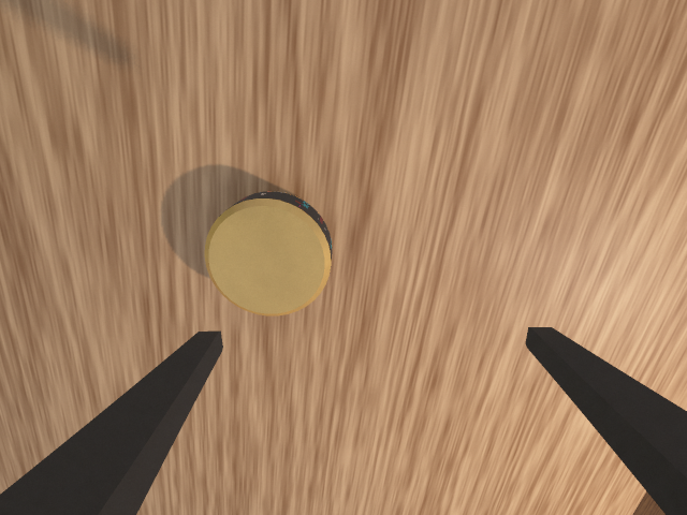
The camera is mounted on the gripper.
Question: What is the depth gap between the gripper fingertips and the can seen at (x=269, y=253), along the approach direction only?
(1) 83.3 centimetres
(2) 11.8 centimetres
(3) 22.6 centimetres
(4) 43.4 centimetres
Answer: 2

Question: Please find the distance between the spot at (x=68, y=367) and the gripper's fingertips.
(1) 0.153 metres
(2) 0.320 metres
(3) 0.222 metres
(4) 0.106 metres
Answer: 2

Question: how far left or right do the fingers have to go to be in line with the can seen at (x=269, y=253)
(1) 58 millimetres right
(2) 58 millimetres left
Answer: 2

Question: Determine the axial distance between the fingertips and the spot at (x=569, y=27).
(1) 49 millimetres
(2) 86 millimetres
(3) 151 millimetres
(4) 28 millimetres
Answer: 3

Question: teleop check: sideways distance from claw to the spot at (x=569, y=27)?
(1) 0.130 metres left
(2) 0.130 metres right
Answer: 2

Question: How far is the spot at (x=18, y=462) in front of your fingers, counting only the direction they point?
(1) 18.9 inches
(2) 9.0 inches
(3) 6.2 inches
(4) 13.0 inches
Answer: 3

